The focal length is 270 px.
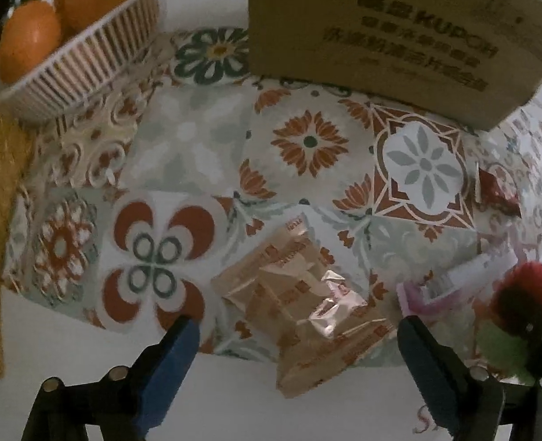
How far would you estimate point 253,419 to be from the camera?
13.5cm

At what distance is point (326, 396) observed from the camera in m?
0.139

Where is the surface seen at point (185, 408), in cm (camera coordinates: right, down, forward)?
(-5.8, 11.6, 13.7)

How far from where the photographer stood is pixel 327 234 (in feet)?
0.552

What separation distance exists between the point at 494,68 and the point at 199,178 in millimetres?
230

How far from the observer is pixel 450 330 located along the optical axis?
0.148 metres

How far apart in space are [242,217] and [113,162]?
117 millimetres

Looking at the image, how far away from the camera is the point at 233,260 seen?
0.163 meters

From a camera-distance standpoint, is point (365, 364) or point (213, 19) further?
point (213, 19)

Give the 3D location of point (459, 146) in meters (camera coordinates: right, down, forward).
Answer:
(0.163, -0.070, 0.191)

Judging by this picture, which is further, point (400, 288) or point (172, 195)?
point (172, 195)

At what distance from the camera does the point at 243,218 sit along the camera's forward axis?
17.1cm

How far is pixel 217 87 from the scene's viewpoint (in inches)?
8.07

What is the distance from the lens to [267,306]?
0.136m

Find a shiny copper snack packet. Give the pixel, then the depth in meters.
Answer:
[301, 306], 0.127 meters

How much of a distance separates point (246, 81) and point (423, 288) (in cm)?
20.3

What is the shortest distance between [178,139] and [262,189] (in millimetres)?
77

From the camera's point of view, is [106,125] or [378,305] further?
[106,125]
